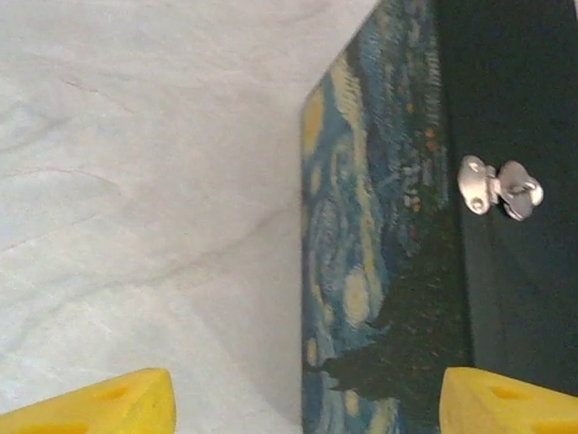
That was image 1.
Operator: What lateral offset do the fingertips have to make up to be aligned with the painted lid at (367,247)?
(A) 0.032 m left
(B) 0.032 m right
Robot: B
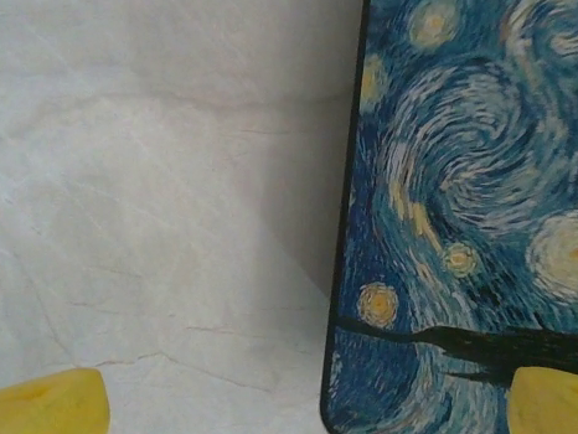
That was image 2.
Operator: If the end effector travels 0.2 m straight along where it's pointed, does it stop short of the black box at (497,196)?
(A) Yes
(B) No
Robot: B
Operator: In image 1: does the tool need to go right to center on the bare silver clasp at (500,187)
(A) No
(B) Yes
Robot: B
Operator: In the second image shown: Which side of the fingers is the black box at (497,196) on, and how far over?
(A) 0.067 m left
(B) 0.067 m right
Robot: B
